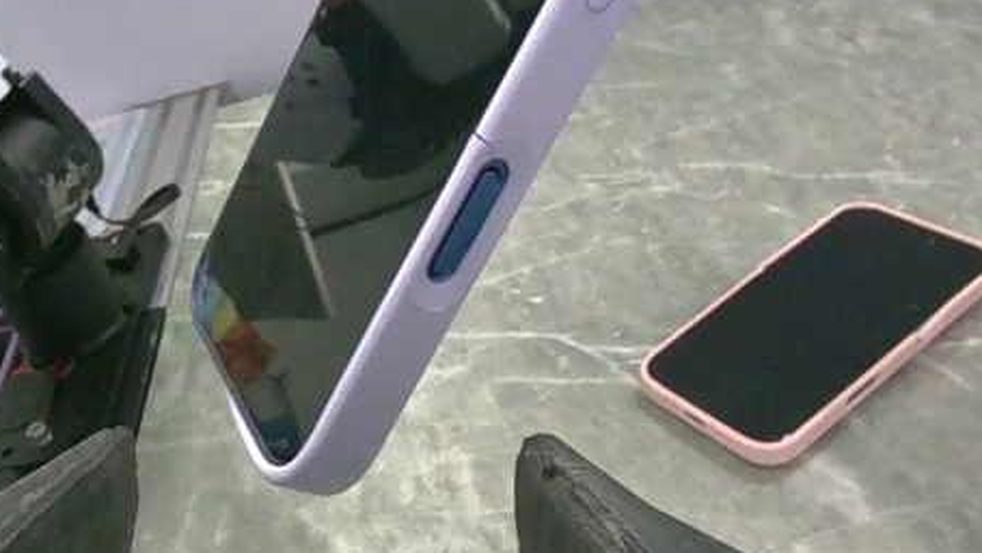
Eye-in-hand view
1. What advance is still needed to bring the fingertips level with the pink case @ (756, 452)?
~11.6 centimetres
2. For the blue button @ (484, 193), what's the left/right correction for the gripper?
2.2 centimetres right
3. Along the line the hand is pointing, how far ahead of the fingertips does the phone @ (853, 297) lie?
~18.8 centimetres
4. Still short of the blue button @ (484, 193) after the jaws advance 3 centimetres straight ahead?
no
